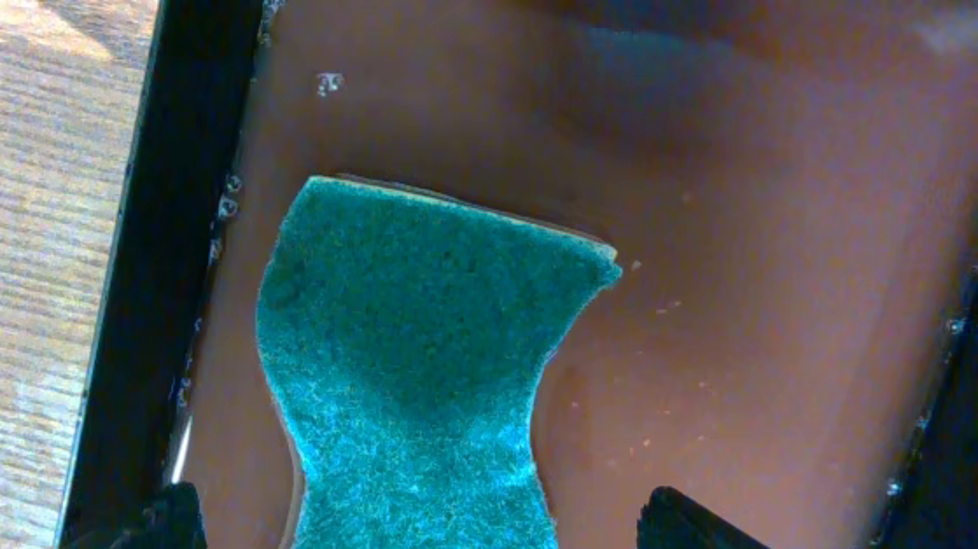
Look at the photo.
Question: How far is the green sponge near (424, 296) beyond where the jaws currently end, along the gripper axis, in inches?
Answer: approx. 1.5 inches

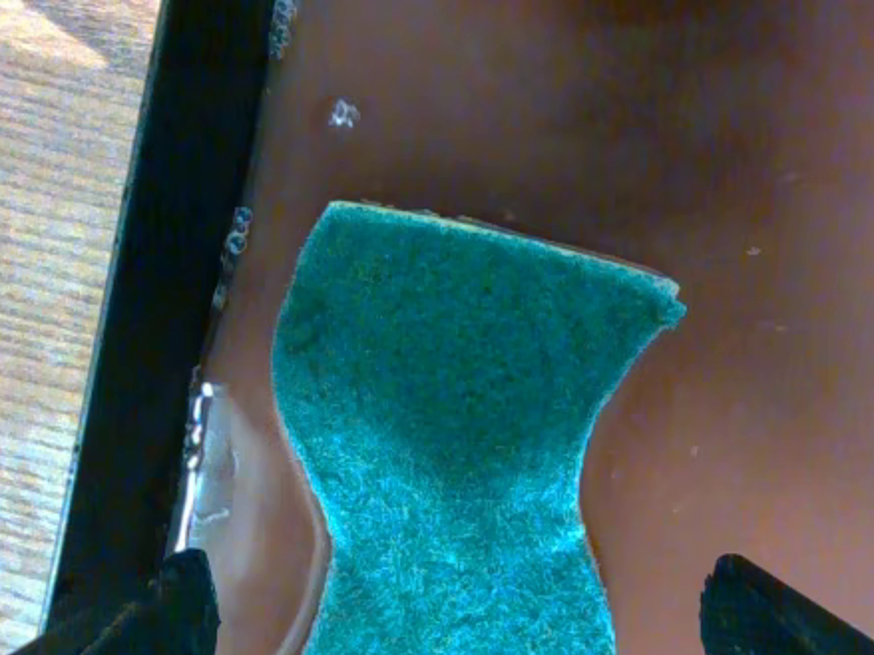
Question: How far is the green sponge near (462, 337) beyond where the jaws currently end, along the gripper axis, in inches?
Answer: approx. 1.5 inches

